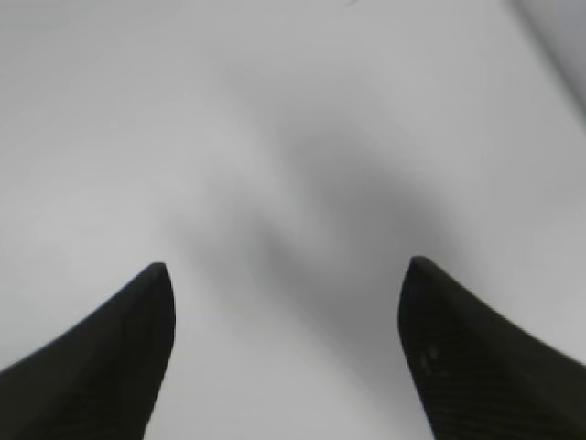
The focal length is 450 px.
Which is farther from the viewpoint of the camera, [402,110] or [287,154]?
[402,110]

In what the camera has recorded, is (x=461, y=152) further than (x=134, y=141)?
Yes

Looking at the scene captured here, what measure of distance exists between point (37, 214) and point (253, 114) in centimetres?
11.4

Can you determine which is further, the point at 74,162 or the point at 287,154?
the point at 287,154

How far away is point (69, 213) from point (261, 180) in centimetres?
9.3

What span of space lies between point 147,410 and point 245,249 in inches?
5.29

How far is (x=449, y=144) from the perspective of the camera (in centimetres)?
27.4

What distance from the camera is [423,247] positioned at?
26.2 cm

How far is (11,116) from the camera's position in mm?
207

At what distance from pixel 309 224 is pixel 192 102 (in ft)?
0.291

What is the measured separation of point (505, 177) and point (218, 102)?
0.182 metres

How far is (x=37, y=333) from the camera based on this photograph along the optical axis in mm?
207

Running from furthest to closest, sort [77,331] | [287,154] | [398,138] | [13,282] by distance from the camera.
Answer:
[398,138], [287,154], [13,282], [77,331]

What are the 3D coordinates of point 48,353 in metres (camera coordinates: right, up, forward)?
(-0.042, -0.025, 0.077)

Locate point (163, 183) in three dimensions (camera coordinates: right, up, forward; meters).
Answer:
(-0.066, 0.010, 0.224)

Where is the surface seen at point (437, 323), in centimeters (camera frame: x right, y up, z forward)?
(3.1, -2.6, 9.9)

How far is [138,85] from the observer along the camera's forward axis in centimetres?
22.4

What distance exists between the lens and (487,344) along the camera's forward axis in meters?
0.080

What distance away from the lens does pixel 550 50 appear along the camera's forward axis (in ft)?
0.946

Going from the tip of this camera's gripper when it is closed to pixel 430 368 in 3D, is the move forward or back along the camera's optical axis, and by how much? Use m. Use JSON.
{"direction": "back", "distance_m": 0.018}

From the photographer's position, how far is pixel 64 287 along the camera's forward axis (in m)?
0.210

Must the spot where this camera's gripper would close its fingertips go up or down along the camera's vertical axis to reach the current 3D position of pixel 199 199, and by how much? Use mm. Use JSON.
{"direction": "up", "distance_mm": 28}

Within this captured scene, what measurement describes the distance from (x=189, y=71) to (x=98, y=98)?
0.046m

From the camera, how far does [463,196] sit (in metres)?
0.273

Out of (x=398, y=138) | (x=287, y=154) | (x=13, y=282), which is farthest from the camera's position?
(x=398, y=138)

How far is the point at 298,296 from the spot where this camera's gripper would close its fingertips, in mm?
121

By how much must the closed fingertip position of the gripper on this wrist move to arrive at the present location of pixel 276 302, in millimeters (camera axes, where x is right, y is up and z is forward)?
(-8, -27, 115)
